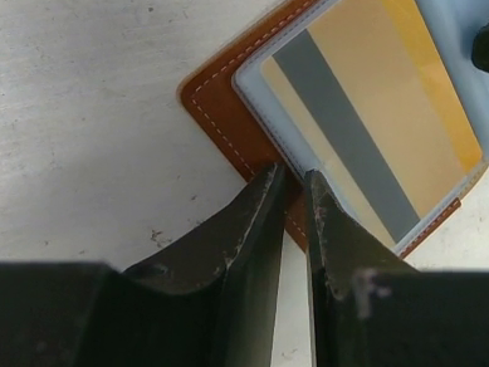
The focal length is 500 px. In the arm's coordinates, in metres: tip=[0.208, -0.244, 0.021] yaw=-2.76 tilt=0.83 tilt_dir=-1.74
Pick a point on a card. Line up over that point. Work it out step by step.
Card: at (360, 82)
Where the gripper would land: (288, 176)
Offset right in the picture ~ 0.023 m
Offset up in the picture ~ 0.028 m
Picture right, in the arm's axes = (cos(yaw), sin(yaw)) = (cos(-2.76), sin(-2.76)) = (-0.928, -0.372)
Picture up, in the arm's axes = (-sin(yaw), cos(yaw)) = (0.372, -0.928)
Move = offset right * picture right + offset up * picture up = 0.023 * (-0.928, -0.372) + 0.028 * (0.372, -0.928) = (-0.011, -0.035) m
New position = tip + move = (0.208, -0.244) + (-0.011, -0.035) = (0.197, -0.279) m
Distance to move = sqrt((-0.011)**2 + (-0.035)**2) = 0.037 m
Lined up before the move (within 0.02 m)? 0.037 >= 0.02, so no
